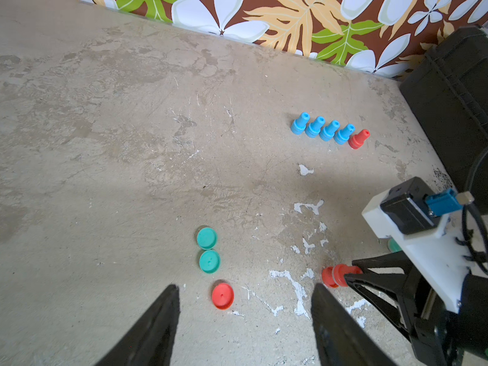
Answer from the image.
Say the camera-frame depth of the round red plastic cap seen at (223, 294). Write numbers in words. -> Twenty-five centimetres.
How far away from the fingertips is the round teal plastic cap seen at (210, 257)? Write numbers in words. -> Eighteen centimetres.
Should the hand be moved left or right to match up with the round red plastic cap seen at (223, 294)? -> Left.
